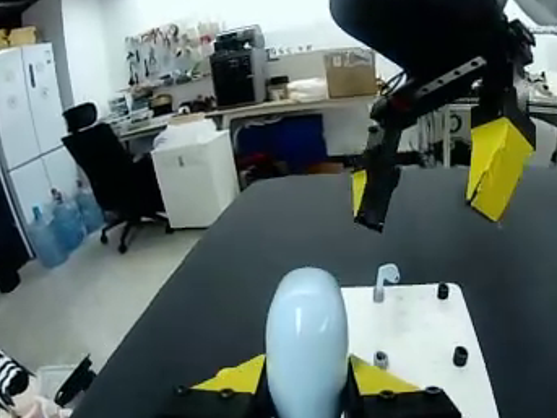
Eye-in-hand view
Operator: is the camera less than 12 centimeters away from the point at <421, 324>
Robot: no
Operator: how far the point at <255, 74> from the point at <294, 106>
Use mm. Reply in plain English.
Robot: The real-world distance between the point at <255, 74> and the point at <294, 106> is approximately 425 millimeters.
